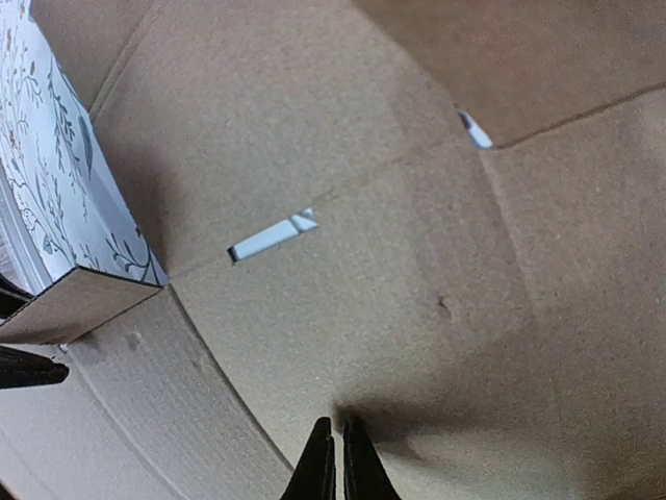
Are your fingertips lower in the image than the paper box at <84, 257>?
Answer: yes
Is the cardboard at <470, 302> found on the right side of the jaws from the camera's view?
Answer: yes
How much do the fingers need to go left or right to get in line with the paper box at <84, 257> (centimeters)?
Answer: left 13.3 centimeters
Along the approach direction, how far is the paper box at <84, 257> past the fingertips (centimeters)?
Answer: roughly 7.7 centimeters
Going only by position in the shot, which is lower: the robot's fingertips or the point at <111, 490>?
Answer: the point at <111, 490>
